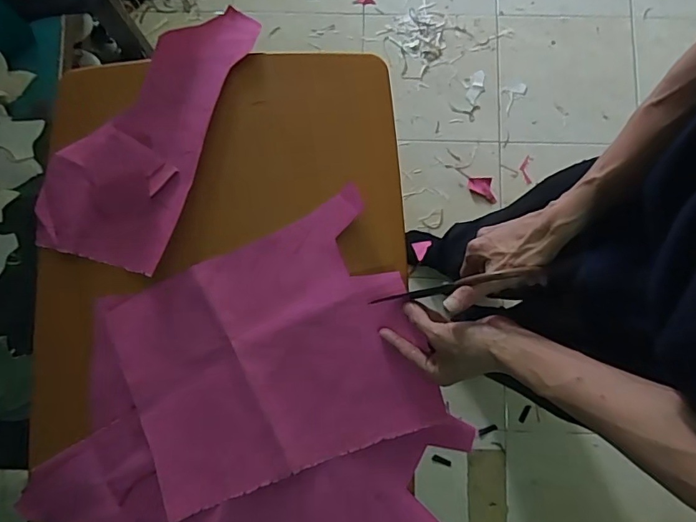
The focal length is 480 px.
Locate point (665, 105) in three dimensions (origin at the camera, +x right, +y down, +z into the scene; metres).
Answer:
(0.262, -0.128, 0.397)

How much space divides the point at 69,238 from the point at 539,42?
1415mm

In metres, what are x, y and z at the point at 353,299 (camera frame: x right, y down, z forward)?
(0.007, 0.047, 0.596)

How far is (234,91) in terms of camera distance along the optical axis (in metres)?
0.671

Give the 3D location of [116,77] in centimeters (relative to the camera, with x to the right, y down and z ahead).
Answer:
(-33.9, -26.9, 70.5)

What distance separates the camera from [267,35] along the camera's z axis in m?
1.458

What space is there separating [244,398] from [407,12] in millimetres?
1340

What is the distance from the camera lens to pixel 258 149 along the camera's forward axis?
2.169 ft

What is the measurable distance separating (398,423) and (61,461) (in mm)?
419

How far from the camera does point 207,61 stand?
668 millimetres

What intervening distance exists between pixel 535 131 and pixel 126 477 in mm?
1339

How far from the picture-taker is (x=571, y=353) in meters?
0.453

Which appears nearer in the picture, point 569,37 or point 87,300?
point 87,300

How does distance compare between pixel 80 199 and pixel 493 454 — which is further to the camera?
pixel 493 454

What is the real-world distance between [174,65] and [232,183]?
0.178 m

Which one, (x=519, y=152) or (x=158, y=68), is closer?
(x=158, y=68)

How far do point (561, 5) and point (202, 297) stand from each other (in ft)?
4.862

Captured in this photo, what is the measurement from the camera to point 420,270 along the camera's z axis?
1.347 m

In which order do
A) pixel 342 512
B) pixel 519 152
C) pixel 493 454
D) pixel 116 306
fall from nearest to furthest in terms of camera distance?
pixel 342 512 → pixel 116 306 → pixel 493 454 → pixel 519 152

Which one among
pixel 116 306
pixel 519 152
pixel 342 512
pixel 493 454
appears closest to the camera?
pixel 342 512

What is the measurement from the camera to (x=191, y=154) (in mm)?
651

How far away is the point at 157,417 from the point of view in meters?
0.585

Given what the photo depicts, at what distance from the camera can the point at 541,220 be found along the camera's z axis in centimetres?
48.3
